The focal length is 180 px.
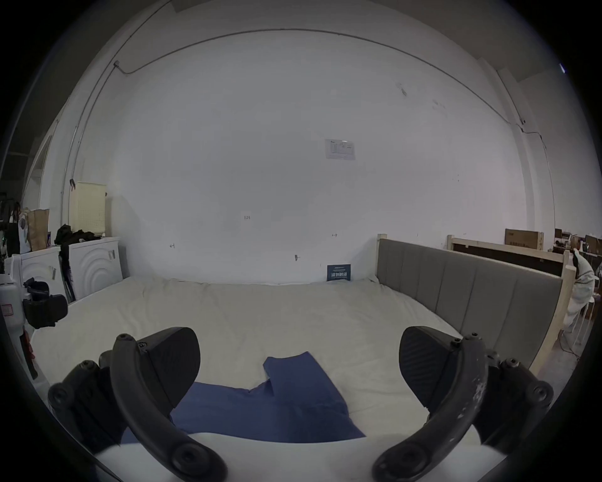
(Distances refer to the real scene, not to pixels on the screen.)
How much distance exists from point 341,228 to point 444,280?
2.590 ft

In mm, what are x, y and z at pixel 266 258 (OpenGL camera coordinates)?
(-243, -117, -1215)

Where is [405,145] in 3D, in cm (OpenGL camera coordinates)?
(89.4, 81.9, -120.6)

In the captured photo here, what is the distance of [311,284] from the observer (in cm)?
115.5

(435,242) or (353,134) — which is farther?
(435,242)

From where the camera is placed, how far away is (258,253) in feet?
3.962

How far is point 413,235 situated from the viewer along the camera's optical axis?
1.280 meters

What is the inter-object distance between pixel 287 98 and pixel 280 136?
14.49 inches

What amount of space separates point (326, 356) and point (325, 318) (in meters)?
0.233

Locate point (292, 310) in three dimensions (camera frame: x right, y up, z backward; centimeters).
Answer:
(-3.9, -32.2, -78.8)

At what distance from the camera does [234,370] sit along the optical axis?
1.307 ft

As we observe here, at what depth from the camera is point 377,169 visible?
3.973ft

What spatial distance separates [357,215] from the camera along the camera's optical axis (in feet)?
4.045

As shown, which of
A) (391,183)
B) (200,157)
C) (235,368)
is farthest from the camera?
(391,183)

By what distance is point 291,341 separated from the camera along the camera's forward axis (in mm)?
557

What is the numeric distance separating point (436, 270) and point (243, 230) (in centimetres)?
114.4

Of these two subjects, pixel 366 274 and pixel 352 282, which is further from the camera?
pixel 366 274

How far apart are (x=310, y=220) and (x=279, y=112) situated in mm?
864

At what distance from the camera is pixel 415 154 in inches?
48.01

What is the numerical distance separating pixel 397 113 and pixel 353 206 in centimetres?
102.5

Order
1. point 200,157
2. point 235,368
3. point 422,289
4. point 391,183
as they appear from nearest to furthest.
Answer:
1. point 235,368
2. point 422,289
3. point 200,157
4. point 391,183

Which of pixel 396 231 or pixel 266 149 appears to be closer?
pixel 266 149

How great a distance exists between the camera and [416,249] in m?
0.747
